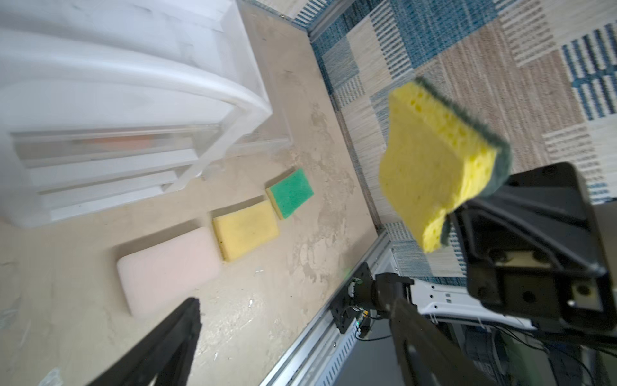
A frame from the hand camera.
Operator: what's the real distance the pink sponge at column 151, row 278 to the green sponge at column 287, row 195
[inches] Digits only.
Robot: 10.8
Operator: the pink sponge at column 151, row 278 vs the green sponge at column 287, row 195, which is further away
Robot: green sponge
